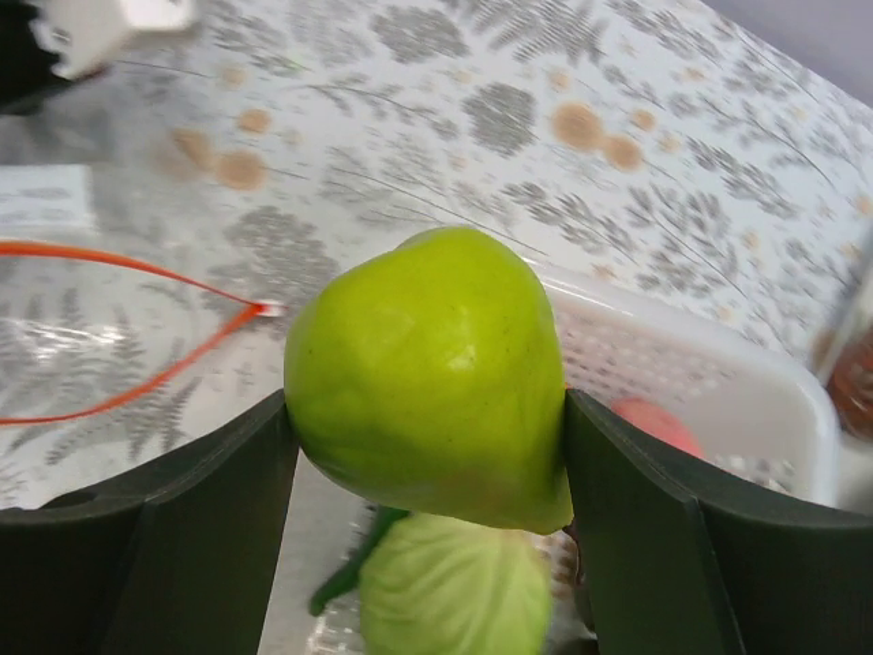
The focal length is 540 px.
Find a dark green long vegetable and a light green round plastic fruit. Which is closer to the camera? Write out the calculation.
Dark green long vegetable: at (341, 583), depth ≈ 30.0 cm
Light green round plastic fruit: at (426, 371), depth ≈ 11.0 cm
Depths: 11.0 < 30.0
Closer to the camera: light green round plastic fruit
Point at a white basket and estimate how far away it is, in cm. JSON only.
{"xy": [759, 412], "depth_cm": 28.9}
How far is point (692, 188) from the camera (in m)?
0.415
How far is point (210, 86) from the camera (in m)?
0.371
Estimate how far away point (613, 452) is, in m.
0.104
